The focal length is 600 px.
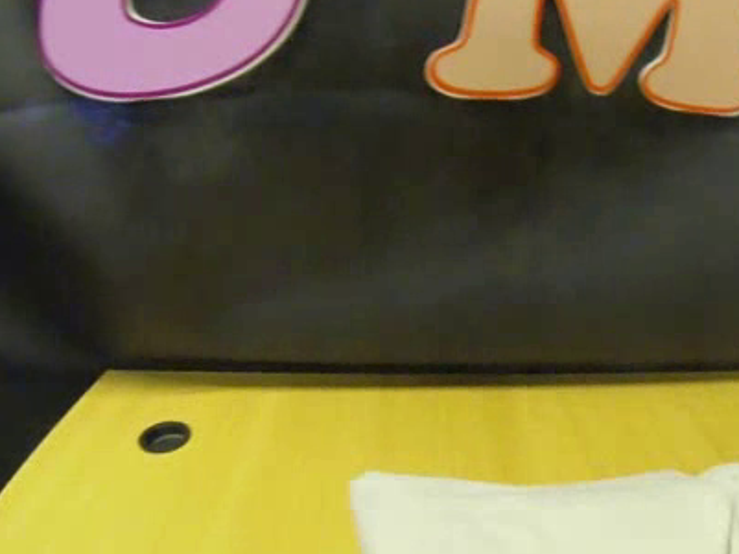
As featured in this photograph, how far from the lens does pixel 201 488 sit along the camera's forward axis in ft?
1.534

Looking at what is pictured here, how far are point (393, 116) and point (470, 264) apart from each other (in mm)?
174

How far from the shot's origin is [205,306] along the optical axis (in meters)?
0.586

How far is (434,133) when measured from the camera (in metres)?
0.508

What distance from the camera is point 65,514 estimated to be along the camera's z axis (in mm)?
433

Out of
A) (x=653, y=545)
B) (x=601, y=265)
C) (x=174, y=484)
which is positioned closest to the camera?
(x=653, y=545)

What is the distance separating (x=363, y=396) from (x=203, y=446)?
0.175m

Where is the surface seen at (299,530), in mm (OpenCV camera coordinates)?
(-62, 205, 409)

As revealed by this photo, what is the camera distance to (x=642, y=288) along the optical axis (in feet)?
1.876

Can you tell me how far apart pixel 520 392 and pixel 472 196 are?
239mm

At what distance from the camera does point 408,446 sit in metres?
0.514

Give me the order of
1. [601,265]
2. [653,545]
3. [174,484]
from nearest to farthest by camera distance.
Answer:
[653,545]
[174,484]
[601,265]

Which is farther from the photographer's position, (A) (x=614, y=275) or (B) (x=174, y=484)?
(A) (x=614, y=275)

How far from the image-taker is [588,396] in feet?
1.903

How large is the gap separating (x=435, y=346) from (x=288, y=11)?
1.270 ft

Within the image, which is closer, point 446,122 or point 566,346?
point 446,122

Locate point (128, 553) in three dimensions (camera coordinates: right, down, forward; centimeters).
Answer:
(-19.8, 21.3, 38.6)

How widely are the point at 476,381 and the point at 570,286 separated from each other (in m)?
0.157

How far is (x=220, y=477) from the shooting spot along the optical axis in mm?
482

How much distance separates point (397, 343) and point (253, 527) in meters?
0.257

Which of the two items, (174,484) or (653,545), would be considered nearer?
(653,545)

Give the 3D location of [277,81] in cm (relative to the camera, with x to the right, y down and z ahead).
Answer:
(-8.7, -18.5, 48.5)

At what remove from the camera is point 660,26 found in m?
0.468
